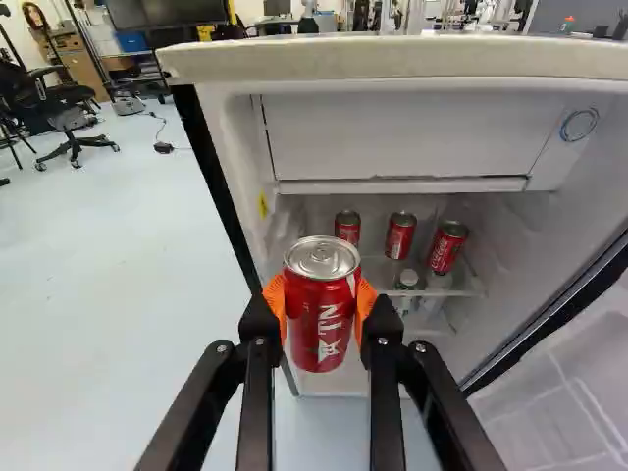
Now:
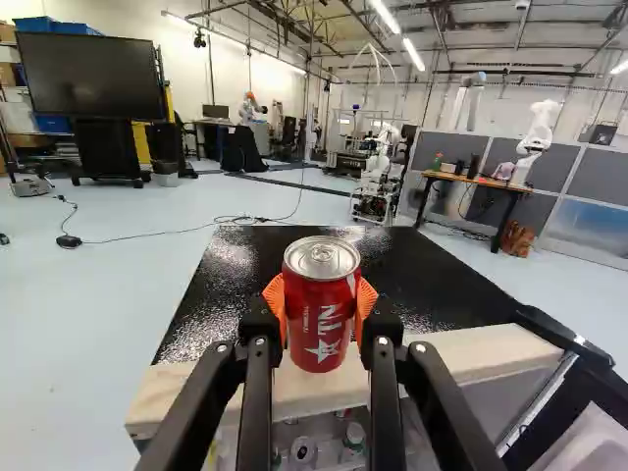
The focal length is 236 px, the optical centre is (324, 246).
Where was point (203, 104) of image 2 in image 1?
[264, 2]
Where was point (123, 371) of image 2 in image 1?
[213, 239]
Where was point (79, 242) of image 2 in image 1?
[172, 148]
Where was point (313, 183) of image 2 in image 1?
hidden
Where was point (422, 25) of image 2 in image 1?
out of view
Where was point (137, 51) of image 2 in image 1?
out of view
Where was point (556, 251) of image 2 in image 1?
out of view
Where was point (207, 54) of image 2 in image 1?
out of view
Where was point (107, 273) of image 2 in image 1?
[195, 171]
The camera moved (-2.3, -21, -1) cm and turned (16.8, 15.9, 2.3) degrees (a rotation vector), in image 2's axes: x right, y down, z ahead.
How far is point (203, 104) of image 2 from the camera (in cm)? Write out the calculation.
In image 1: (264, 2)
Lens distortion: too large to triangulate
Depth by eye ≈ 616.9 cm
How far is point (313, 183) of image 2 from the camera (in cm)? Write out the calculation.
In image 1: hidden, so can't triangulate
Depth by eye ≈ 508.7 cm
